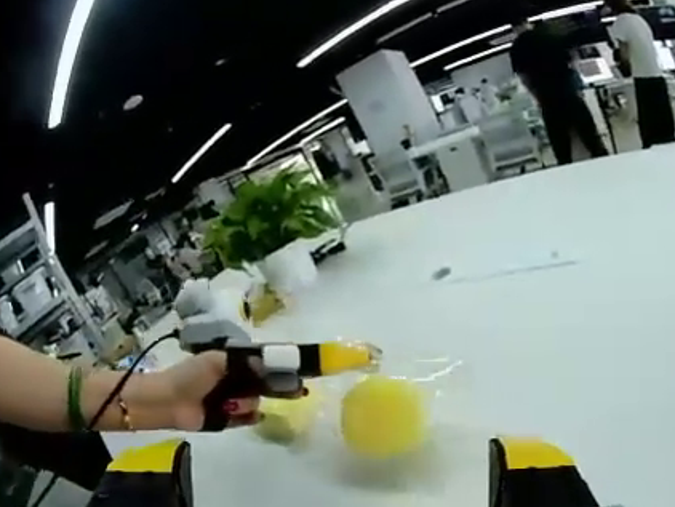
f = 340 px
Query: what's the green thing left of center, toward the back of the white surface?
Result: It's a leafy potted plant.
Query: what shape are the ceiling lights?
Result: long, thin strips
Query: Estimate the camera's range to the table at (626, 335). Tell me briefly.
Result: 25.2 cm from the camera.
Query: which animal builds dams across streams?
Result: the beaver
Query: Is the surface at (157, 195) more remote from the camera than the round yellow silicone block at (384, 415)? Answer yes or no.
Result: yes
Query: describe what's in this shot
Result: A hand wearing a yellow-tipped device reaches over yellow objects on a white table, with a potted plant and people in an office behind.
